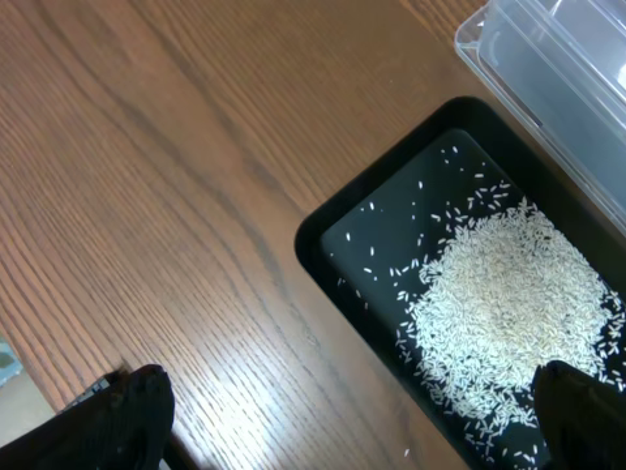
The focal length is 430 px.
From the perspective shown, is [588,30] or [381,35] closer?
[588,30]

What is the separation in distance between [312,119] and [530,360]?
0.873ft

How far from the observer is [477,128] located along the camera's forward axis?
33.8 centimetres

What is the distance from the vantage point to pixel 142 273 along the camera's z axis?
1.192ft

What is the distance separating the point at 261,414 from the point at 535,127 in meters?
0.324

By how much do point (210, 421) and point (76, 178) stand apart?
23.5 cm

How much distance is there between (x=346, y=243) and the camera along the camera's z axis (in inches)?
13.63

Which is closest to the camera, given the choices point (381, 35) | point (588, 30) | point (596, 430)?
point (596, 430)

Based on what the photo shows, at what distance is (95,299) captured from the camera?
0.365m

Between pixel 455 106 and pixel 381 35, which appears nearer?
pixel 455 106

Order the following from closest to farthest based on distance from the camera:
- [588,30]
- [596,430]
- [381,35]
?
[596,430] < [588,30] < [381,35]

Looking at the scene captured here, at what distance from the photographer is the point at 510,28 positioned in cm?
30.2

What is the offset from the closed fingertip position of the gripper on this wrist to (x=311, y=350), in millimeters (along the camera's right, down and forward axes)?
(-8, 58, 245)

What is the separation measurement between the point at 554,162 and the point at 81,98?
41.5 centimetres

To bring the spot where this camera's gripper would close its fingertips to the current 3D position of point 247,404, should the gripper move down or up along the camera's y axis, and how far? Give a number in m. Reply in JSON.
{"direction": "down", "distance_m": 0.100}

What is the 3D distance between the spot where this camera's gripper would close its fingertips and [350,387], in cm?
25.3

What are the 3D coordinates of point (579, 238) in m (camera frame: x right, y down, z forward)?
(0.215, 0.003, 0.322)

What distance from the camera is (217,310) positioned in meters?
0.352

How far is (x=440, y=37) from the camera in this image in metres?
0.367

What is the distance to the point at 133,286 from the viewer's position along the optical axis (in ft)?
1.191

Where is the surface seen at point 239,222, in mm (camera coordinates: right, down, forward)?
(-60, -10, 360)

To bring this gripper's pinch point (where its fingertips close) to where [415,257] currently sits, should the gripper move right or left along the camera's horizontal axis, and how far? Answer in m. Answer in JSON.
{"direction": "right", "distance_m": 0.076}

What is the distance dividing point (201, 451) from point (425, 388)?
18.3cm

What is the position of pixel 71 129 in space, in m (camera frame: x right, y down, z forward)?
(-0.212, -0.093, 0.391)

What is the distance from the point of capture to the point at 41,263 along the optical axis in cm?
37.5

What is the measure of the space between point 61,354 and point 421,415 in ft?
0.966

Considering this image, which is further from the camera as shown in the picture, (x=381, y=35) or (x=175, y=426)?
(x=381, y=35)
